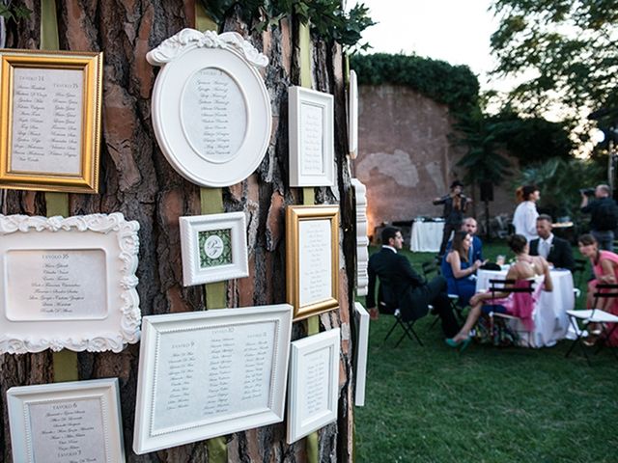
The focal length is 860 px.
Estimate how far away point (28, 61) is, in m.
1.481
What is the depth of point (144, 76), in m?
1.497
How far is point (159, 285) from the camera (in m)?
1.518
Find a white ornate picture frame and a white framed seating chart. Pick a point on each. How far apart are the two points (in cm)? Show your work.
White ornate picture frame: at (210, 373), depth ≈ 154.5 cm
White framed seating chart: at (211, 106), depth ≈ 152.0 cm
Gap across the image ≈ 47.9 cm
Depth gap = 154.5 - 152.0 = 2.5 cm
Distance = √(gap across the image² + depth gap²) = √(47.9² + 2.5²) = 48.0 cm
